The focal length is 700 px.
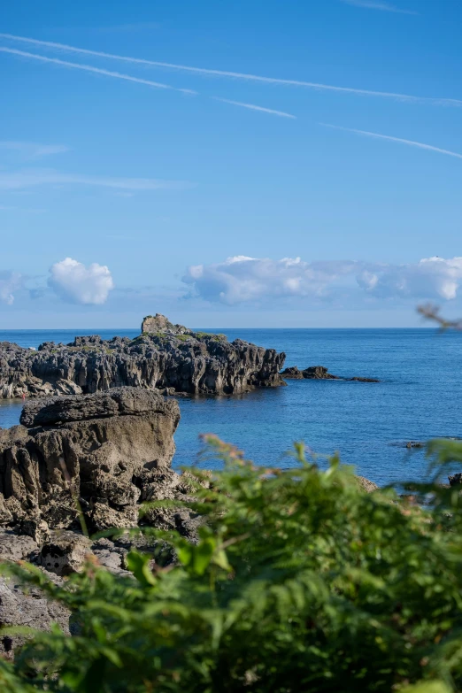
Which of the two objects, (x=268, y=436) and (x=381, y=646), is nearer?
(x=381, y=646)

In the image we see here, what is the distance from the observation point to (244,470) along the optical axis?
2.69 metres

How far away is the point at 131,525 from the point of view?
14.5m

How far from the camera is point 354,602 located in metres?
2.26

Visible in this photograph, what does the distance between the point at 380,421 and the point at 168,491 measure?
114ft

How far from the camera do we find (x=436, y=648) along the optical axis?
69.2 inches

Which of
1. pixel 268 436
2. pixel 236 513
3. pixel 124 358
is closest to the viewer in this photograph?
pixel 236 513

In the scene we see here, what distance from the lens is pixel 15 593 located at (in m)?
7.53

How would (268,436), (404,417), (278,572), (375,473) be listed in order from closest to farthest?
(278,572)
(375,473)
(268,436)
(404,417)

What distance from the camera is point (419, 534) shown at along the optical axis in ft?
7.43

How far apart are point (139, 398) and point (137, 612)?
693 inches

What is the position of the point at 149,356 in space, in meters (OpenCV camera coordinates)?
(-7.62, 0.91, 65.06)

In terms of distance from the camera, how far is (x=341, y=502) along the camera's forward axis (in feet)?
7.55

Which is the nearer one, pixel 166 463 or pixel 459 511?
pixel 459 511

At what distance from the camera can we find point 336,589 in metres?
2.47

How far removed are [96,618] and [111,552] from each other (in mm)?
10431

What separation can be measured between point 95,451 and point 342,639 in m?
15.0

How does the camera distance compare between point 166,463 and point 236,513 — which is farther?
point 166,463

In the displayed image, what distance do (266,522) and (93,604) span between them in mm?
731

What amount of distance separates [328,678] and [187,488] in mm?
13640

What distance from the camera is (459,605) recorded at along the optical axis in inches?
82.5

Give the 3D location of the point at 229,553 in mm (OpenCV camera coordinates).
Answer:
(-5, 753, 2543)

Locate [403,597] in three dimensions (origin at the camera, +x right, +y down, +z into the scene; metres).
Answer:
(0.53, 0.77, 2.14)
